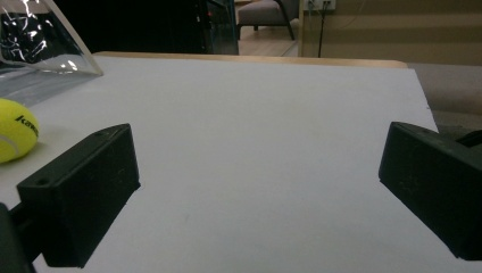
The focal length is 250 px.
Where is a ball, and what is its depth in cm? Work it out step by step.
Pixel: (17, 137)
Opposite edges: (19, 102), (19, 158)
Size in pixels = 158 - 102 = 56 px
Actual size ≈ 5.8 cm
Depth = focal length · actual size / size in pixels = 250 · 5.8 / 56 = 25.9 cm
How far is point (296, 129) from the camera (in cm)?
25.6
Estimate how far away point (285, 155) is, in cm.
22.4
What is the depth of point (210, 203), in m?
0.19
